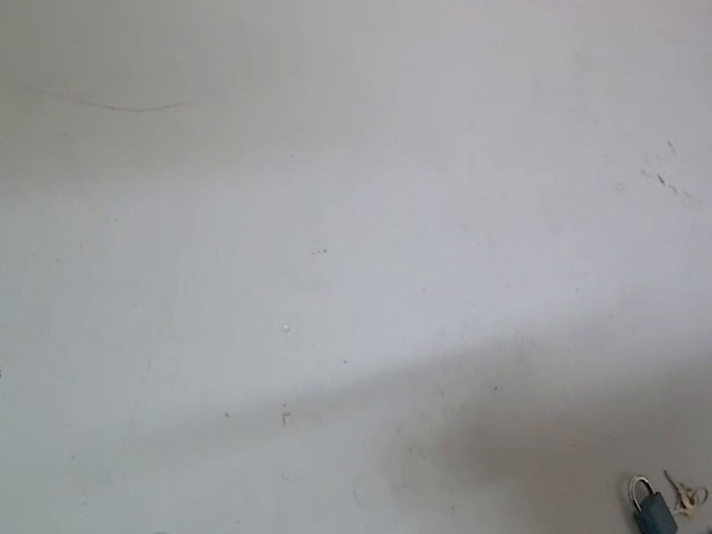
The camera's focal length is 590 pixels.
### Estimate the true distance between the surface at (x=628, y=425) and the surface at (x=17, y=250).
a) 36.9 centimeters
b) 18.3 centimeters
a

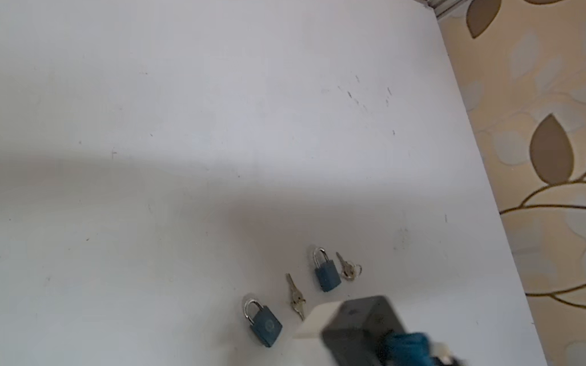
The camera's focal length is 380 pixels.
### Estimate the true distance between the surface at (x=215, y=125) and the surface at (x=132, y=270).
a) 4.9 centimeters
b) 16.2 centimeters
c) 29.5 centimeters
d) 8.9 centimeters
b

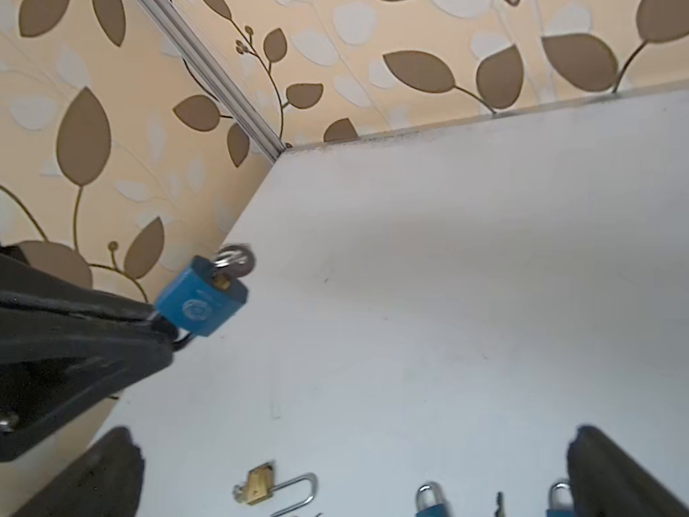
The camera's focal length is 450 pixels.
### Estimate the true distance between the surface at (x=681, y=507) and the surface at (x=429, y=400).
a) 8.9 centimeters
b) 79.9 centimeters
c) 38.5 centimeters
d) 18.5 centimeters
c

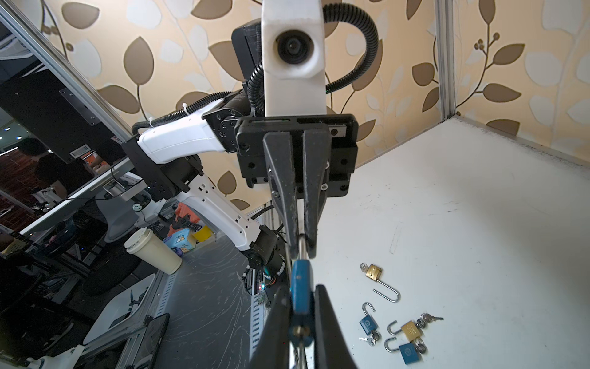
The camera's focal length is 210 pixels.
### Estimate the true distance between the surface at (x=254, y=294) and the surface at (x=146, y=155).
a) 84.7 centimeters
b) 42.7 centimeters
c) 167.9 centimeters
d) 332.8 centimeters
b

